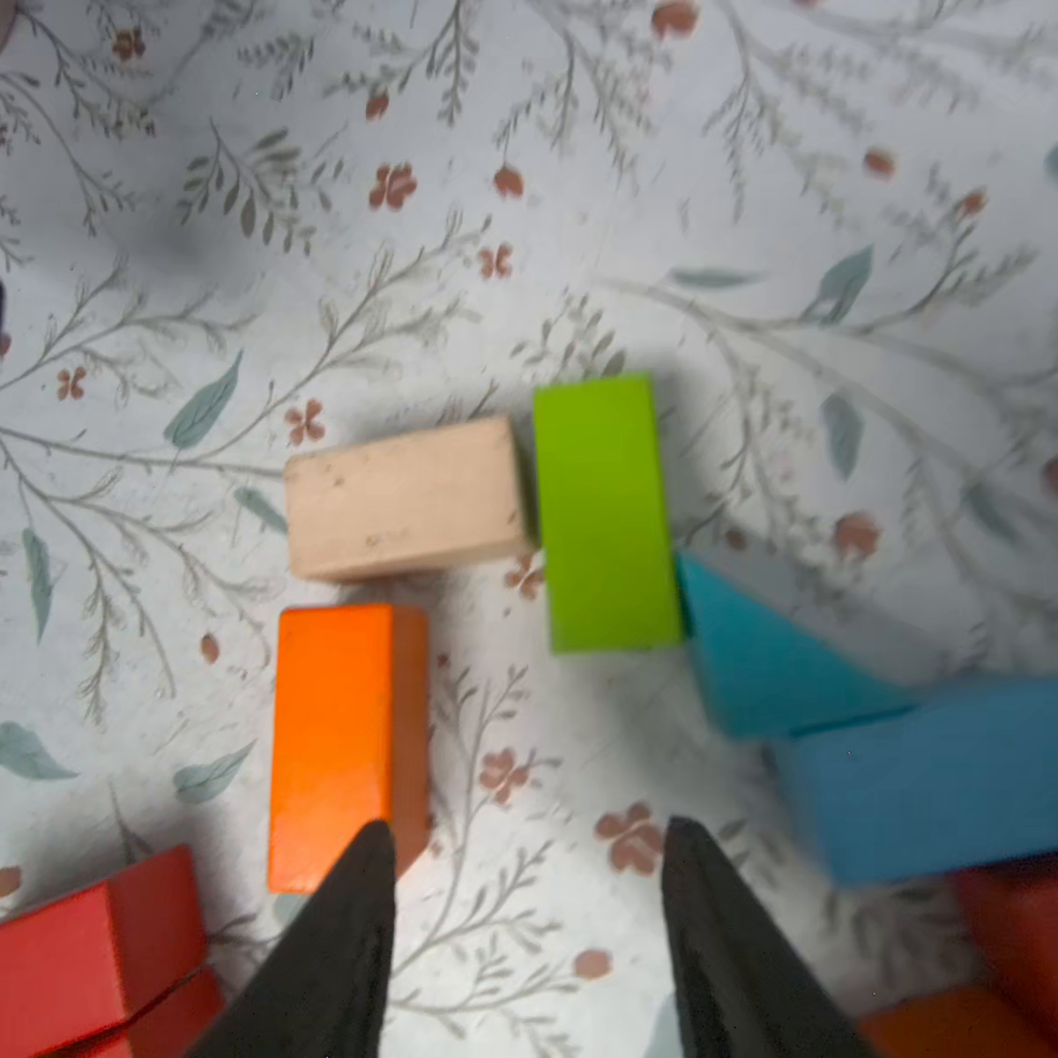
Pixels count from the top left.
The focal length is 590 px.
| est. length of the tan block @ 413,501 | 5.8cm |
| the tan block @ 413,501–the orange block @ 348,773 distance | 6.0cm |
